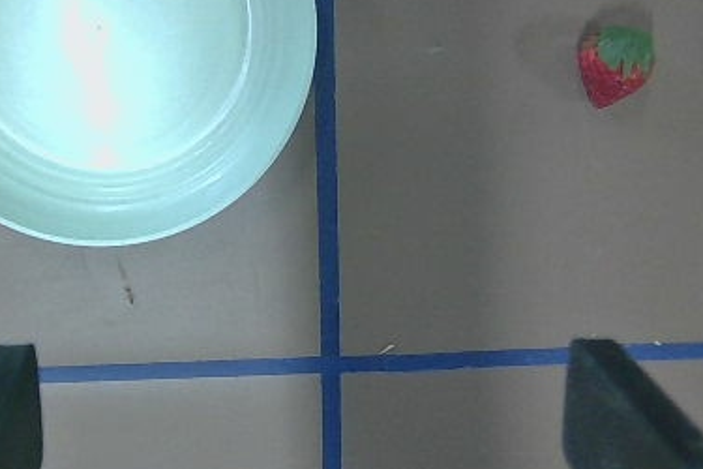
Lining the jaws up with the strawberry requires a translation of 146 mm right and 31 mm up.
Measured from the camera, the strawberry is 376 mm away.
